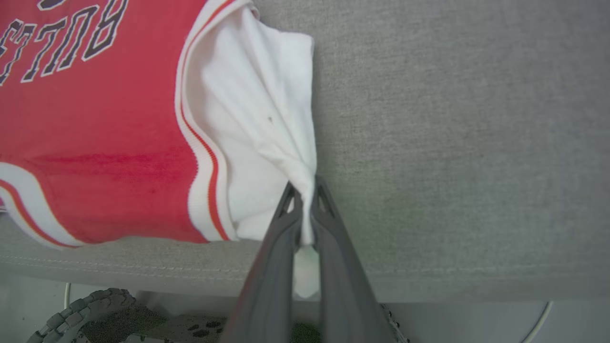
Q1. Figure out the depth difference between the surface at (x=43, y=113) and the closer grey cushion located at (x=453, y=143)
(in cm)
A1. 3.8 centimetres.

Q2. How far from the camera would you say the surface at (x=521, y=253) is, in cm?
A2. 10.8 centimetres.

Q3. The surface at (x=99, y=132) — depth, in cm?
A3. 13.9 centimetres.

